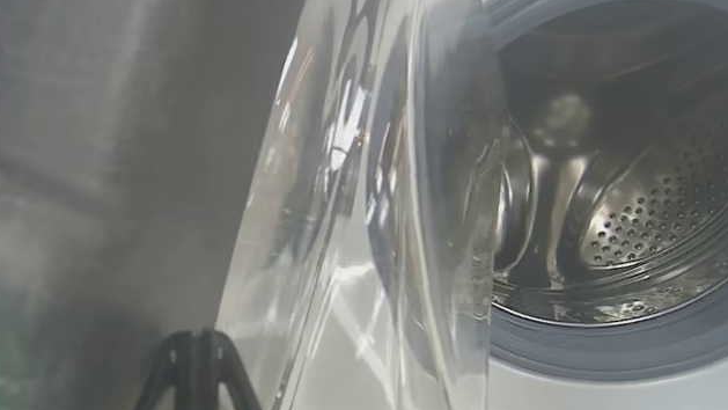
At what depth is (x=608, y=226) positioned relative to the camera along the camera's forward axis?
839mm

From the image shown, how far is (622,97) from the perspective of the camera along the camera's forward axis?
79.0cm

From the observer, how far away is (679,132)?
30.76 inches

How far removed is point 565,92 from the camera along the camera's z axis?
0.805 m

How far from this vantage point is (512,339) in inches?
21.66

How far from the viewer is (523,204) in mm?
836

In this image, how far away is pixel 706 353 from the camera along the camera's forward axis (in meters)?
0.525

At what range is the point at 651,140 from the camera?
2.618ft
